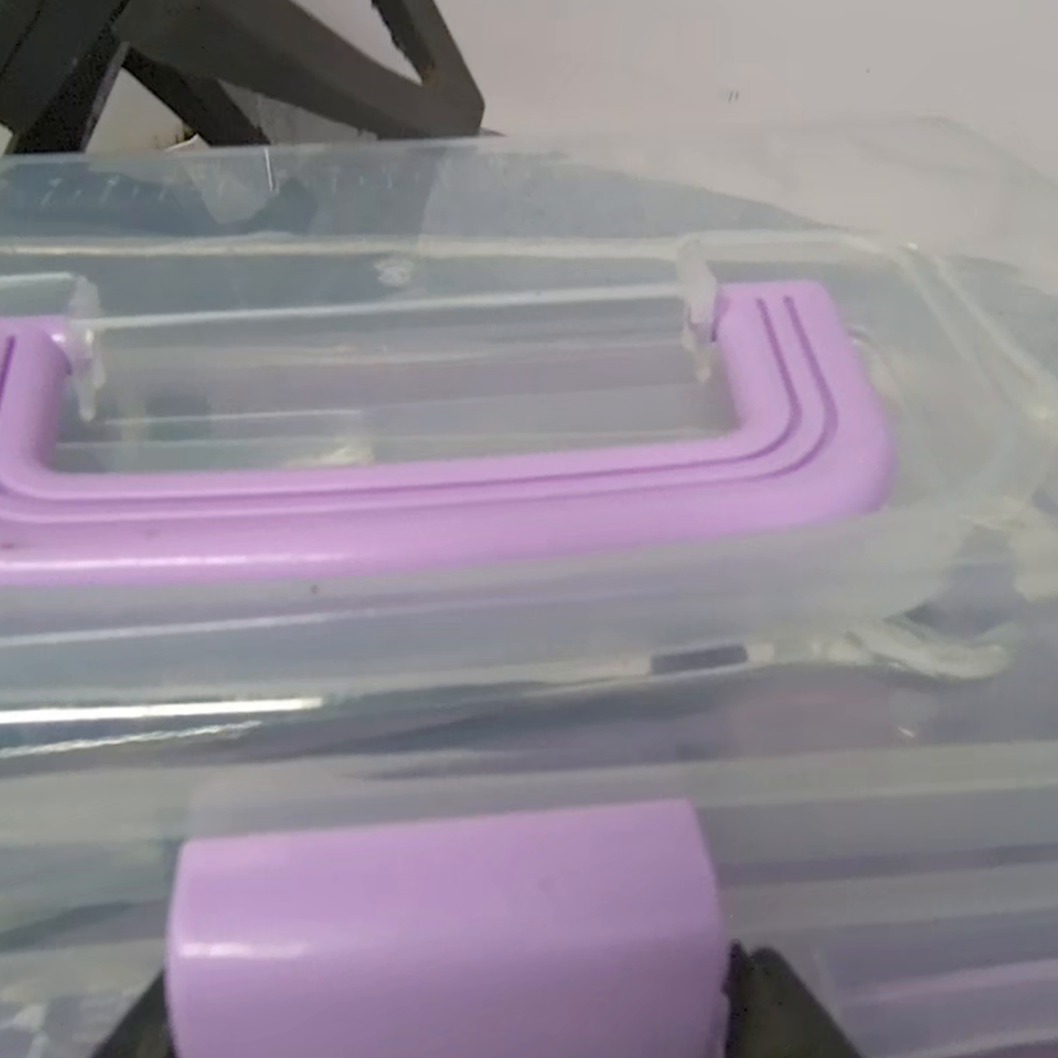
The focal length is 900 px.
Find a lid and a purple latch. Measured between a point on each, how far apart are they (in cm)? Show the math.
Lid: at (296, 563), depth ≈ 9.7 cm
Purple latch: at (439, 991), depth ≈ 7.3 cm
Gap across the image ≈ 3.5 cm
Depth gap = 9.7 - 7.3 = 2.4 cm
Distance = √(gap across the image² + depth gap²) = √(3.5² + 2.4²) = 4.2 cm
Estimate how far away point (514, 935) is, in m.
0.07
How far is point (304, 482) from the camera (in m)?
0.10
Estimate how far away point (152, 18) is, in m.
0.14
